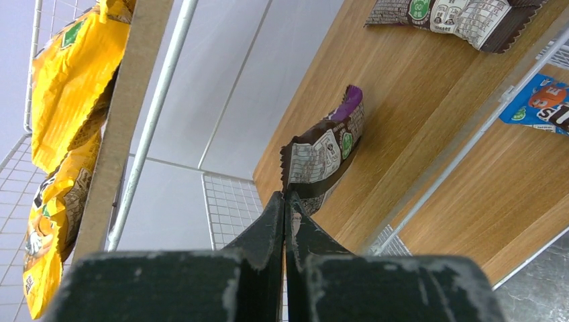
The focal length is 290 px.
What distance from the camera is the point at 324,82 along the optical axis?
0.283 meters

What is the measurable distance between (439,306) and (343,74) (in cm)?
25.0

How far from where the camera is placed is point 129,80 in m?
0.086

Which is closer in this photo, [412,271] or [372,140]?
[412,271]

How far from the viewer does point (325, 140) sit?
155mm

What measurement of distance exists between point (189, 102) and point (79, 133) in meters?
0.304

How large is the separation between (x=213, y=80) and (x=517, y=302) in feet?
1.506

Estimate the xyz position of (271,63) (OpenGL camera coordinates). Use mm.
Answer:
(-27, 148, -435)

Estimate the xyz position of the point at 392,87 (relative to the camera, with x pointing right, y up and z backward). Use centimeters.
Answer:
(7.5, 5.4, -20.8)

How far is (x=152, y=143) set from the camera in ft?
1.289

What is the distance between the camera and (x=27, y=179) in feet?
0.742

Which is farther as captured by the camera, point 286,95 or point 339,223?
point 286,95

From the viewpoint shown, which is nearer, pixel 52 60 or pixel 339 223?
pixel 52 60

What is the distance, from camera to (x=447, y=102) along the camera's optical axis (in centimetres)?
17.1

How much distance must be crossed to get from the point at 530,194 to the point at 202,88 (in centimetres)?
42.2

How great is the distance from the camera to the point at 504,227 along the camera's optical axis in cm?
33.5

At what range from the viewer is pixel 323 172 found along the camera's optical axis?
0.514ft
